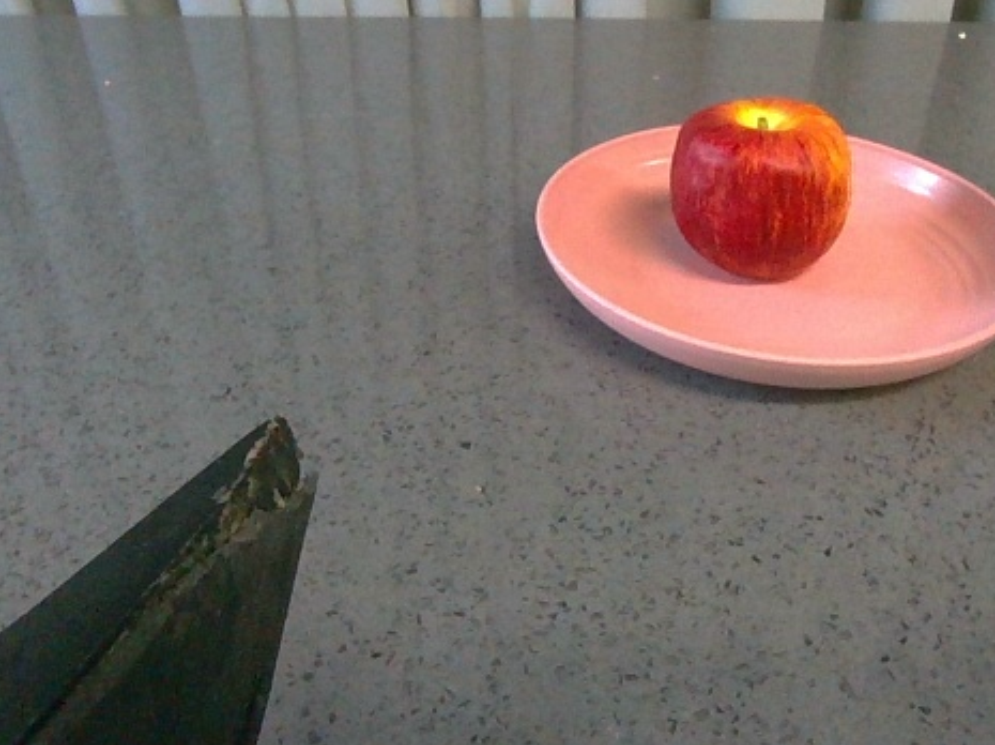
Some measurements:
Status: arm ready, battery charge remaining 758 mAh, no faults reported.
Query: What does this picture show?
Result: A red apple sits on a pink plate on a speckled grey surface, with a dark gripper tip at the lower left.
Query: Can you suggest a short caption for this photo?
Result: Red apple on a pink plate
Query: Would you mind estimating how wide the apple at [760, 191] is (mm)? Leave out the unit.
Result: 68
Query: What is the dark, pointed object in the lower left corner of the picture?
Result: It is the tip of the gripper.
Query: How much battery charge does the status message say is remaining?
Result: 758 mAh
